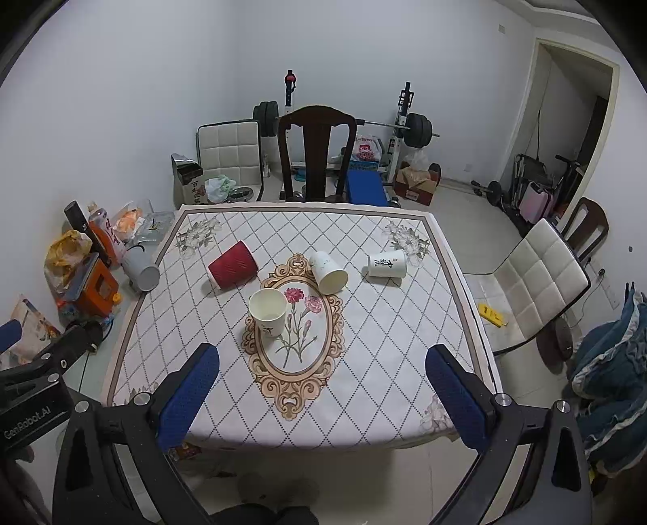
In the comparison between the surface at (362, 357) and the surface at (462, 133), the closer to the camera is the surface at (362, 357).
Between the surface at (388, 370) and the surface at (123, 244), the nearer to the camera turns out to be the surface at (388, 370).
When the surface at (356, 289) and the surface at (360, 114) are compared by distance to the camera, the closer is the surface at (356, 289).
The z-distance from the camera to the surface at (466, 259) is one thousand seven hundred forty-two millimetres.
